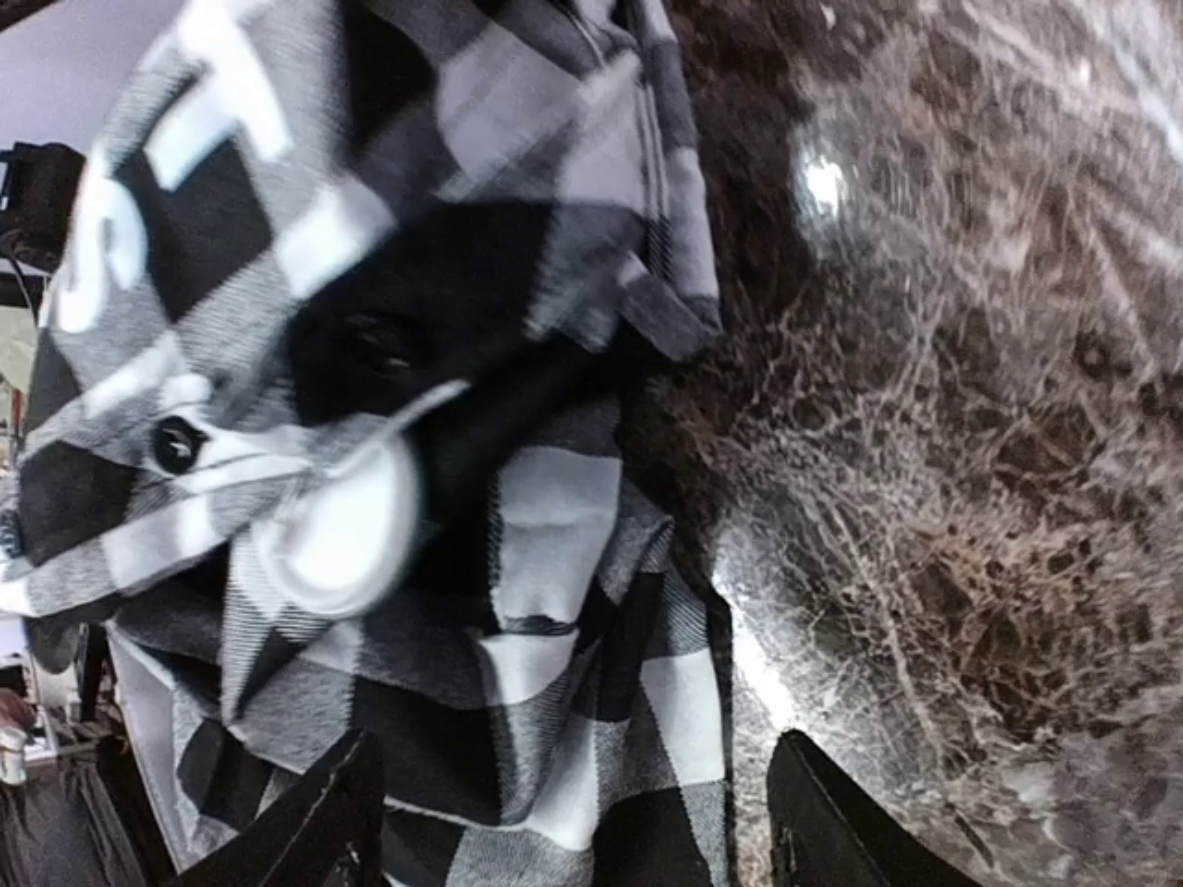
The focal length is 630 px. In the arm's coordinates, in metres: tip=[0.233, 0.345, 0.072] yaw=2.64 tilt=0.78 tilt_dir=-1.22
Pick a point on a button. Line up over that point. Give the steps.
Button: pixel (178, 442)
Spot straight below the gripper: (719, 676)
Error right in the image ≈ -0.075 m
Error up in the image ≈ 0.053 m
Image right, in the arm's axes = (cos(yaw), sin(yaw)) = (cos(2.64), sin(2.64)) = (-0.877, 0.481)
Image up, in the arm's axes = (-sin(yaw), cos(yaw)) = (-0.481, -0.877)
Move = error right × image right + error up × image up = -0.075 × (-0.877, 0.481) + 0.053 × (-0.481, -0.877) = (0.040, -0.083) m
Target = tip + move = (0.233, 0.345) + (0.040, -0.083) = (0.273, 0.262) m
Distance to move = √(0.040² + (-0.083)²) = 0.092 m
Lined up before moving (within 0.02 m)? 0.092 ≥ 0.02, so no
